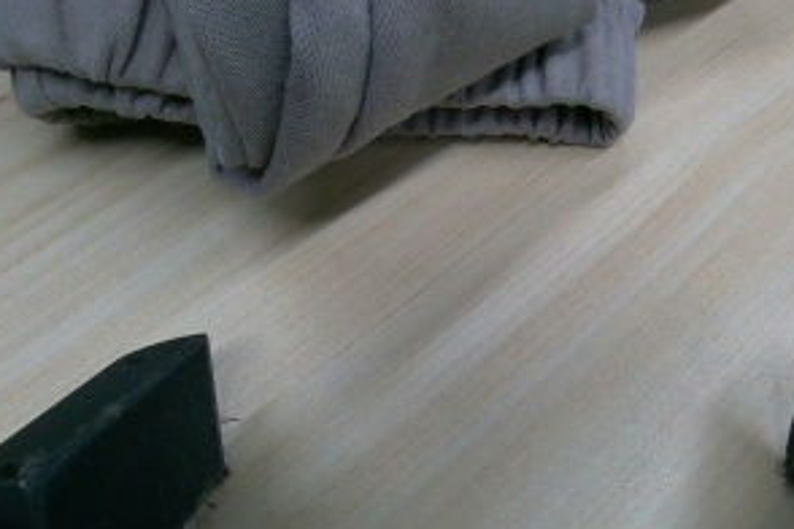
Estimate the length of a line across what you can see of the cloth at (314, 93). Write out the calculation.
Actual span: about 11.9 cm
Edge pixels: (14, 93), (633, 93)
Span in pixels = 633 - 14 = 619 px
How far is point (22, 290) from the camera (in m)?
0.11
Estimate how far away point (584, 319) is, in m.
0.11
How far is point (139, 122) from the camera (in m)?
0.13
